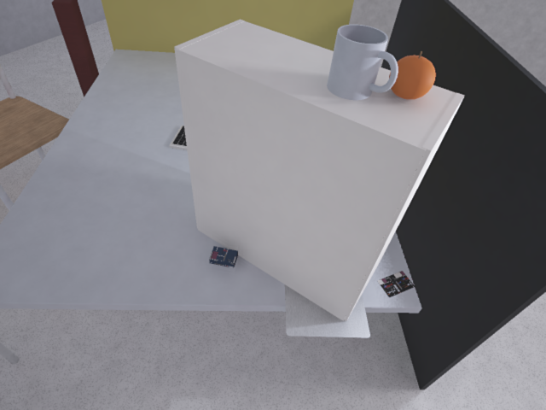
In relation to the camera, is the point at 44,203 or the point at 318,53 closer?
the point at 318,53

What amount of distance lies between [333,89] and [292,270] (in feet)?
1.486

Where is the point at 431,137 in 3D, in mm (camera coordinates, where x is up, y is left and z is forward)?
(96, -227, 506)

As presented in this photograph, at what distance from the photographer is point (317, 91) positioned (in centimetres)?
57.5

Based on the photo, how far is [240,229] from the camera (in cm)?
88.5

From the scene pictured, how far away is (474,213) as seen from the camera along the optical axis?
3.537 ft

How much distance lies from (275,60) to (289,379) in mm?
1186

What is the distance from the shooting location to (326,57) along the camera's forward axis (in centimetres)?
66.7

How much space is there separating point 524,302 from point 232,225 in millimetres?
750

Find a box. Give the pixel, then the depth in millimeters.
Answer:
[223, 257], 936 millimeters

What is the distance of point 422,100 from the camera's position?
1.907ft

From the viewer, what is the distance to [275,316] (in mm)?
1542

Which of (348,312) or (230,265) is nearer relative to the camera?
(348,312)

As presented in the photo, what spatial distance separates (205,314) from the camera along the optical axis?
152.3 cm

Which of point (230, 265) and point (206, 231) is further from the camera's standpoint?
point (206, 231)

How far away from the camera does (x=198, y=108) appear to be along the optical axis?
0.705 meters

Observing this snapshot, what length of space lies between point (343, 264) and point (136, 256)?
553mm

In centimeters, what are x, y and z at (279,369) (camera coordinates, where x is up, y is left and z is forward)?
(-64.6, -2.5, 139.1)

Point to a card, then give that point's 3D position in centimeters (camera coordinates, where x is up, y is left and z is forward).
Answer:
(396, 284), at (-21.1, -32.9, 94.4)

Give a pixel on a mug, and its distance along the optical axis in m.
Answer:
(359, 62), 0.521 m
